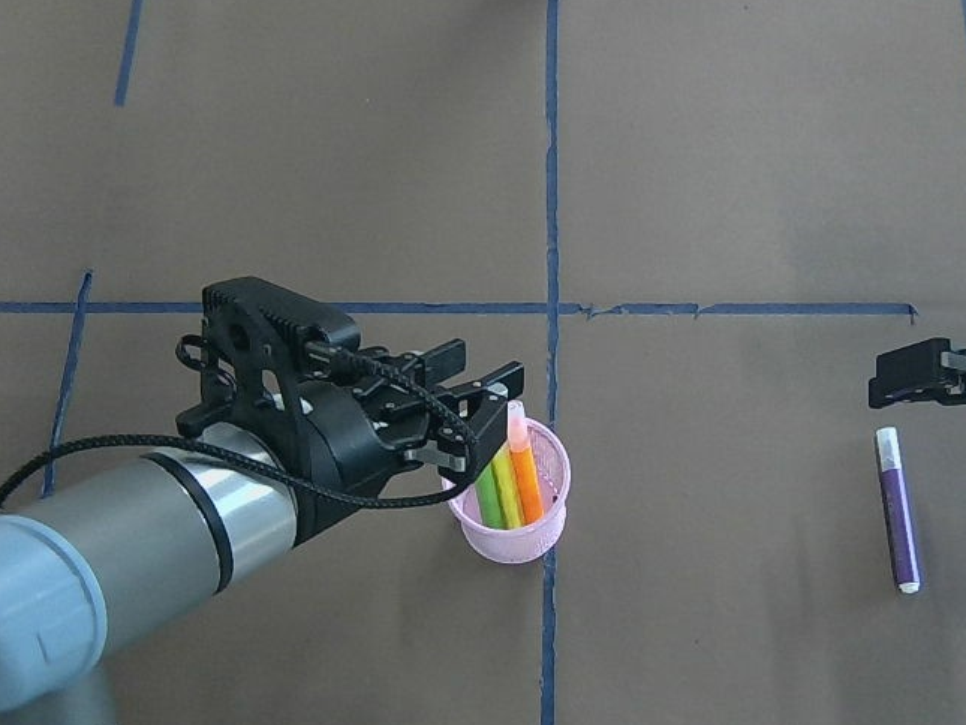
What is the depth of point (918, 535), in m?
0.825
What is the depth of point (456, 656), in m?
0.792
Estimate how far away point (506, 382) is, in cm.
62.9
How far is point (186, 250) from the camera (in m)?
0.915
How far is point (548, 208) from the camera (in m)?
0.934
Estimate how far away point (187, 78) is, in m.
0.975
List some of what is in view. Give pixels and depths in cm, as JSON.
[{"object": "purple highlighter pen", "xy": [894, 493], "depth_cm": 83.3}]
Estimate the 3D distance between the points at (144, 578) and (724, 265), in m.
0.600
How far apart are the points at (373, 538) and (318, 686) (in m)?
0.120
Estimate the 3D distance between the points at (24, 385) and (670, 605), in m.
0.557
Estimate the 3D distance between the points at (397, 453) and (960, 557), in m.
0.487
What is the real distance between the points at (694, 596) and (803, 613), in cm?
8.5
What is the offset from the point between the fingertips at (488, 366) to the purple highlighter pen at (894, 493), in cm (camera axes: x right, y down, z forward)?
30.8, 9.0, 17.3
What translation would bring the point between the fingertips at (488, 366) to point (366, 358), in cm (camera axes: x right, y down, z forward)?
-7.2, -0.3, -2.6
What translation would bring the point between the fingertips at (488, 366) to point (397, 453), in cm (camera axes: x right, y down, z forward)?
-4.0, 5.3, -10.5
